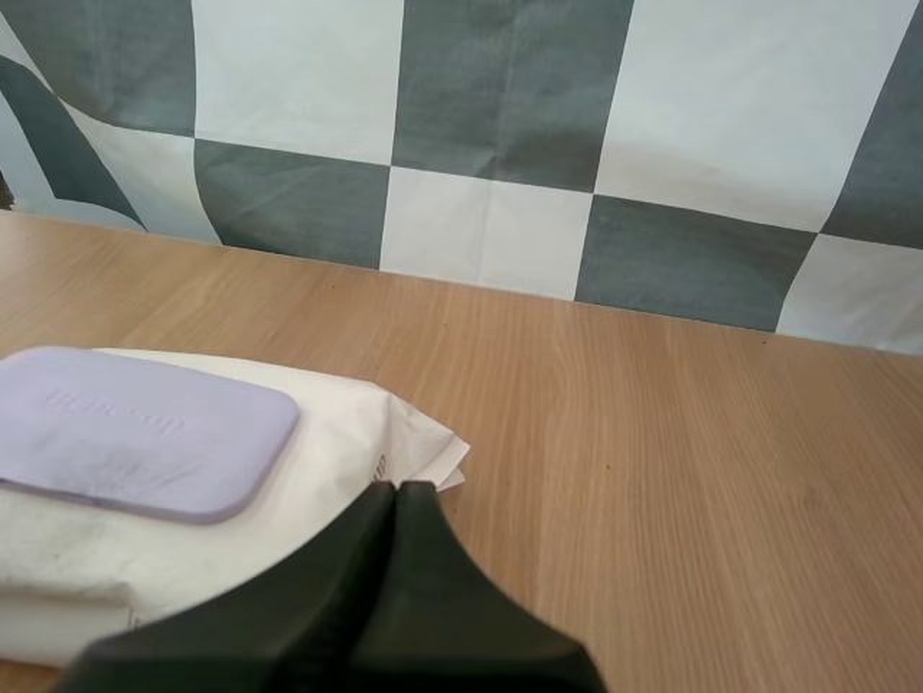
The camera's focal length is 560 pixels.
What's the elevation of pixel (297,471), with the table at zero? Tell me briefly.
It's 0.064 meters up.
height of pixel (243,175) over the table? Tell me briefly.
Its height is 0.055 meters.
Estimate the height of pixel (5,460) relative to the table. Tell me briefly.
Its height is 0.076 meters.
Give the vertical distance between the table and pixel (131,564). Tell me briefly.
Its height is 0.063 meters.
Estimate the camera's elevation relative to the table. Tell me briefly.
The camera is at 0.210 meters.
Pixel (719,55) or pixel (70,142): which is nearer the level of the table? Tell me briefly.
Pixel (70,142) is lower.
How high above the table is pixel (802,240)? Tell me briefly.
It's 0.073 meters up.
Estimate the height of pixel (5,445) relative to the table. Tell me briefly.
It's 0.076 meters up.
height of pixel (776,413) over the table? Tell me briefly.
Its height is 0.000 meters.
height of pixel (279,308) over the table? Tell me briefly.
Its height is 0.000 meters.
